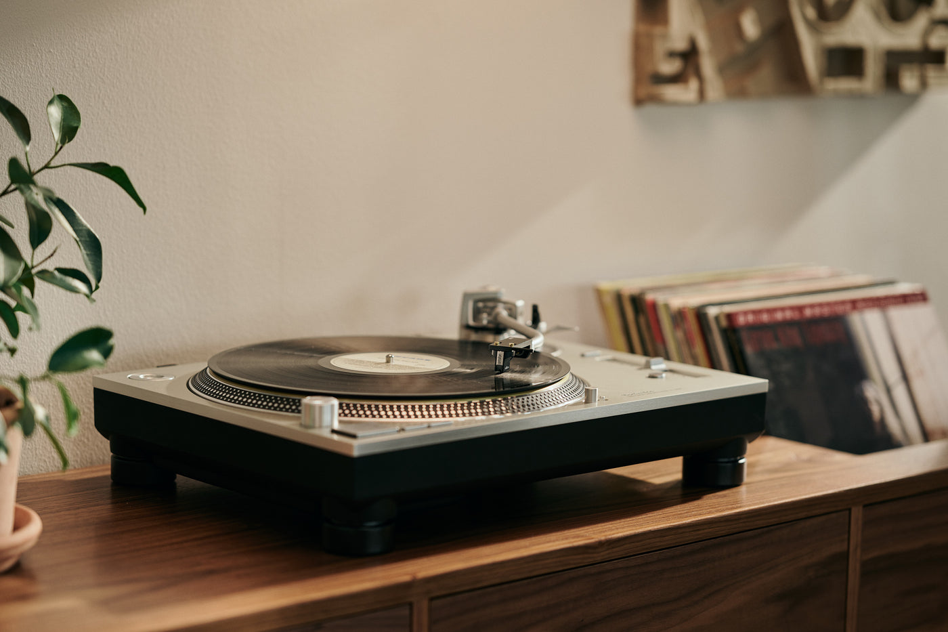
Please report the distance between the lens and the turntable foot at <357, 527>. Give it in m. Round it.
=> ~1.09 metres
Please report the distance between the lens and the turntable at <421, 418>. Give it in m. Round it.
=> ~1.11 metres
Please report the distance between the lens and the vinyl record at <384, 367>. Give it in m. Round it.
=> ~1.23 metres
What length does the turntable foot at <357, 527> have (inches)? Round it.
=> ~2 inches
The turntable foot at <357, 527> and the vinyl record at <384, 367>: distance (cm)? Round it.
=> ~18 centimetres
